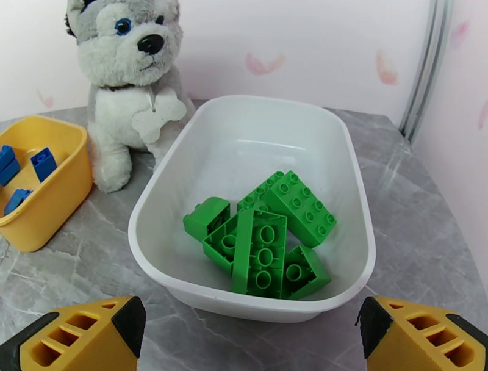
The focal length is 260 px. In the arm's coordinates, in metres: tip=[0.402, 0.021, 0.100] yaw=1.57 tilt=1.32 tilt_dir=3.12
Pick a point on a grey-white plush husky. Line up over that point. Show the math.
Grey-white plush husky: at (127, 39)
Where the gripper would land: (245, 356)
Offset right in the image ≈ -0.101 m
Offset up in the image ≈ 0.159 m
Image right, in the arm's axes = (cos(yaw), sin(yaw)) = (cos(1.57), sin(1.57)) = (0.001, 1.000)
Image up, in the arm's axes = (-sin(yaw), cos(yaw)) = (-1.000, 0.001)
Move = offset right × image right + offset up × image up = -0.101 × (0.001, 1.000) + 0.159 × (-1.000, 0.001) = (-0.159, -0.101) m
Goal = tip + move = (0.402, 0.021) + (-0.159, -0.101) = (0.243, -0.080) m
Length of the move = √((-0.159)² + (-0.101)²) = 0.188 m
Lined up to begin with (within 0.02 m)? 0.188 ≥ 0.02, so no
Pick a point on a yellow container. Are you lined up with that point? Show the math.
Yellow container: at (34, 222)
Where the gripper would land: (245, 356)
Offset right in the image ≈ -0.201 m
Offset up in the image ≈ 0.072 m
Image right, in the arm's axes = (cos(yaw), sin(yaw)) = (cos(1.57), sin(1.57)) = (0.001, 1.000)
Image up, in the arm's axes = (-sin(yaw), cos(yaw)) = (-1.000, 0.001)
Move = offset right × image right + offset up × image up = -0.201 × (0.001, 1.000) + 0.072 × (-1.000, 0.001) = (-0.072, -0.201) m
Goal = tip + move = (0.402, 0.021) + (-0.072, -0.201) = (0.330, -0.180) m
Length of the move = √((-0.072)² + (-0.201)²) = 0.214 m
Lined up (within 0.02 m)? 0.214 ≥ 0.02, so no
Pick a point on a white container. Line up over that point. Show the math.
White container: at (238, 140)
Where the gripper would land: (245, 356)
Offset right in the image ≈ -0.012 m
Offset up in the image ≈ 0.247 m
Image right, in the arm's axes = (cos(yaw), sin(yaw)) = (cos(1.57), sin(1.57)) = (0.001, 1.000)
Image up, in the arm's axes = (-sin(yaw), cos(yaw)) = (-1.000, 0.001)
Move = offset right × image right + offset up × image up = -0.012 × (0.001, 1.000) + 0.247 × (-1.000, 0.001) = (-0.247, -0.012) m
Goal = tip + move = (0.402, 0.021) + (-0.247, -0.012) = (0.155, 0.009) m
Length of the move = √((-0.247)² + (-0.012)²) = 0.247 m
Lined up to begin with (within 0.02 m)? 0.247 ≥ 0.02, so no
